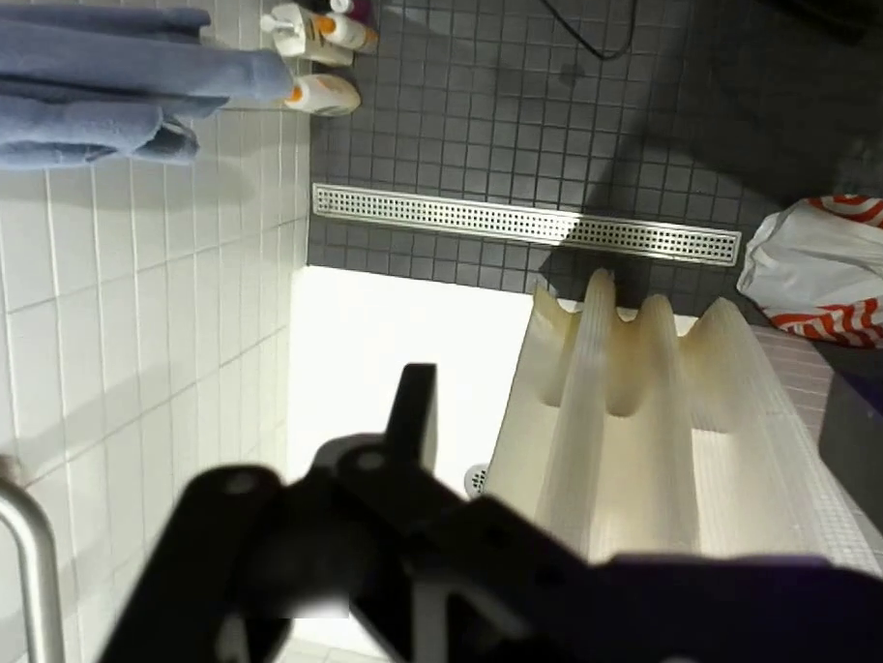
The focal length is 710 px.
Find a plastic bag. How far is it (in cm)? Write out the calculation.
Position in the image: (857, 267)
Edges: (851, 346), (880, 200)
Size in pixels = √((880 - 851)² + (346 - 200)²) = 149 px
True size ≈ 28.9 cm
Depth = focal length · true size / size in pixels = 710 · 28.9 / 149 = 137.7 cm
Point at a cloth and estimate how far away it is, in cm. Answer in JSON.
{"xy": [27, 85], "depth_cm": 66.0}
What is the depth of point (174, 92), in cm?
86.5
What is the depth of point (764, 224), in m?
1.484
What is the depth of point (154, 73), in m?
0.820
